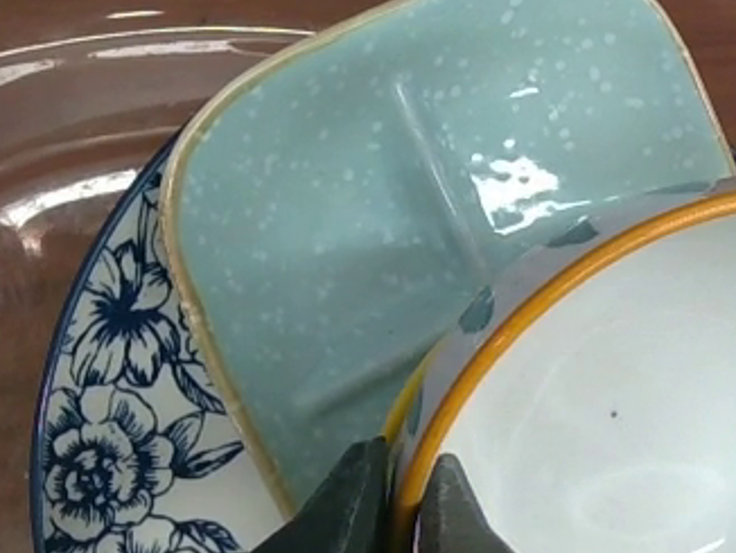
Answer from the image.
1. Find the depth of pixel [80, 529]. No need to be exact.
About 19 centimetres.
2. What's the spatial distance between pixel [669, 457] and pixel [346, 328]? No need to be exact.
Somewhere around 8 centimetres.
3. What's the camera depth reading for pixel [669, 457]? No need to be exact.
Looks like 15 centimetres.
4. Guess how far pixel [416, 208] is from the lens. No need to be exact.
Its depth is about 21 centimetres.
5. From the camera, how far is pixel [208, 445]? No need to be exact.
Maybe 21 centimetres.
6. how far between pixel [538, 226] and pixel [208, 445]
No need to be exact.
roughly 9 centimetres
7. Is pixel [538, 226] nearer than 10 centimetres to the camera or not?
No.
